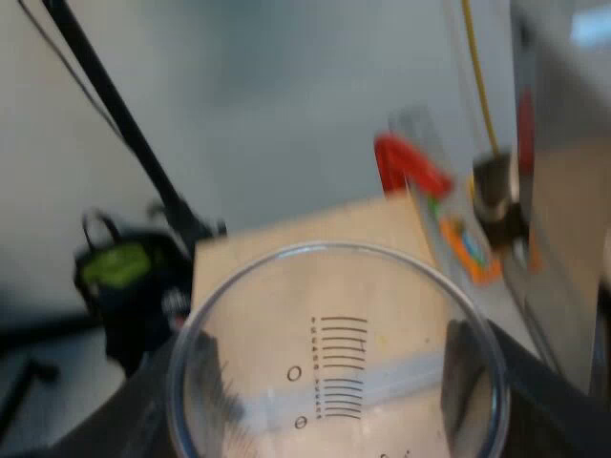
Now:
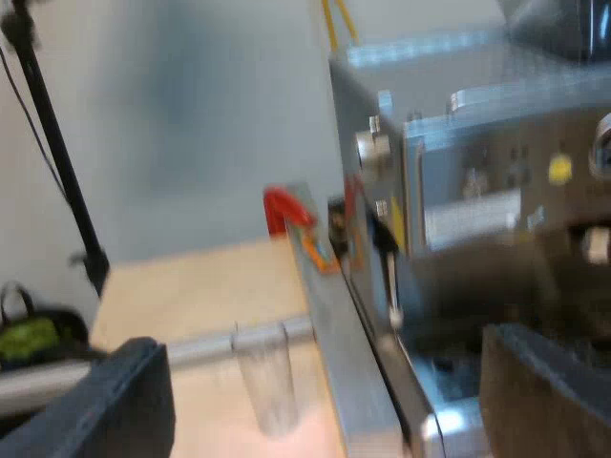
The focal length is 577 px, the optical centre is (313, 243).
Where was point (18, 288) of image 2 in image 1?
[99, 215]
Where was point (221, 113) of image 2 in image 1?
out of view
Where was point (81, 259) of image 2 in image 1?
[160, 209]
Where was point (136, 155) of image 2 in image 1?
[200, 60]
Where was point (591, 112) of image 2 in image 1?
out of view
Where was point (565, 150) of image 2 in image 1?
out of view
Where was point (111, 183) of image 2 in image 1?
[176, 97]
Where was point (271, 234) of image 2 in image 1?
[386, 190]
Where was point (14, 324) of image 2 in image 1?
[103, 250]
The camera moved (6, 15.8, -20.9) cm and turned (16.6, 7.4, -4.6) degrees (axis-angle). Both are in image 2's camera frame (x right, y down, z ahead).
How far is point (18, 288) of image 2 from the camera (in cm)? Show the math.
Same point in image 1: (99, 215)
Lens distortion: small
Without the rotation = (99, 215) rotated by (-16.6, -7.4, 4.6) degrees = (-1, 366)
Shift in y = 366 - 288 = 78 px
Pixels from centre = 366 - 243 = 123 px
Depth = (focal length * move down - pixels from centre * move ahead) / shift = (577 * 15.8 - 123 * (-20.9)) / 78 = (9116.6 - (-2570.7)) / 78 = 11687.3 / 78 = 149.8 cm
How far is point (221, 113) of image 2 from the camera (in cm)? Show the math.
Same point in image 1: out of view, so can't triangulate
Depth by eye ≈ 130.3 cm
